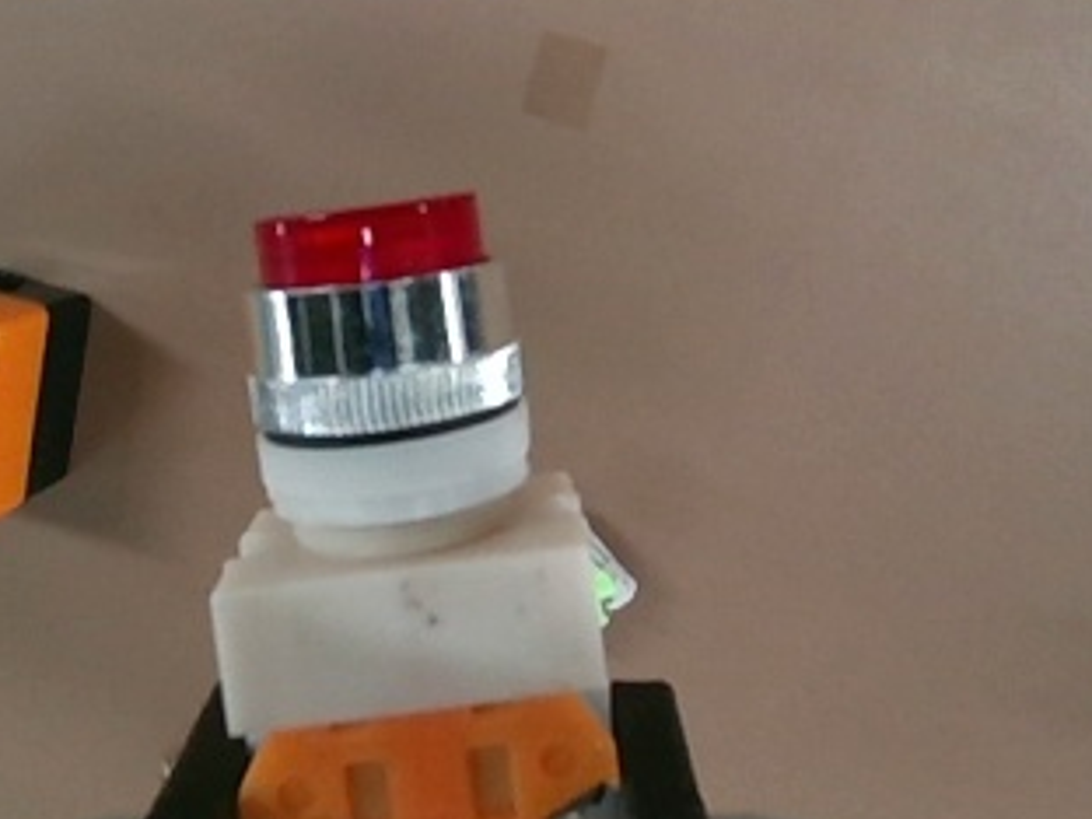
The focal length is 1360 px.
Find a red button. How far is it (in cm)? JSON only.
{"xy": [425, 236], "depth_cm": 13.2}
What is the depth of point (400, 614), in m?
0.127
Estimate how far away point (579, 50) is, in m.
0.468
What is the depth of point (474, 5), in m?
0.473
